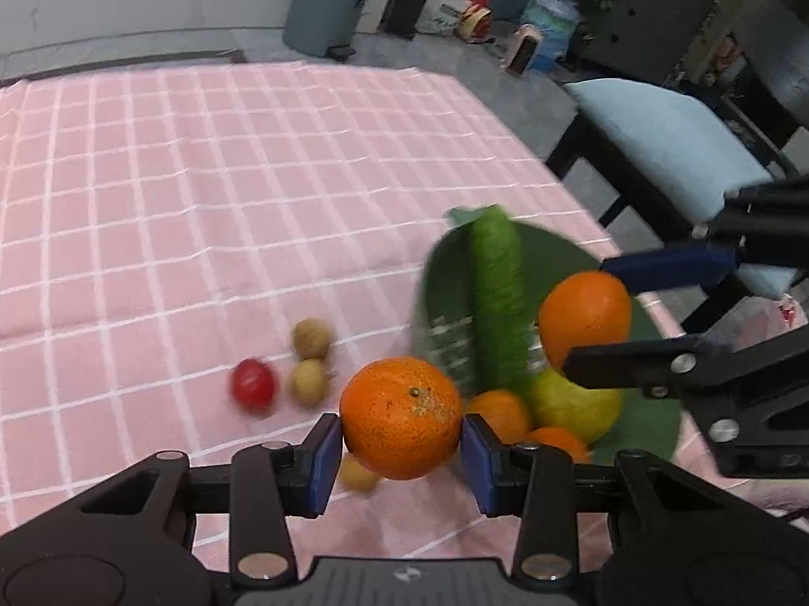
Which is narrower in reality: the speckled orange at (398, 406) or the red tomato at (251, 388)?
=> red tomato
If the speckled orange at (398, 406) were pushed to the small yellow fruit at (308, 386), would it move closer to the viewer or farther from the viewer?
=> farther
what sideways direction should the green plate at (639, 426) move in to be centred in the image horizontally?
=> left
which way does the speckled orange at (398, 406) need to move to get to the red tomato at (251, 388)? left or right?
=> left
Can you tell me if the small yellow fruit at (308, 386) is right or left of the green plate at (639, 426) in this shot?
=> left
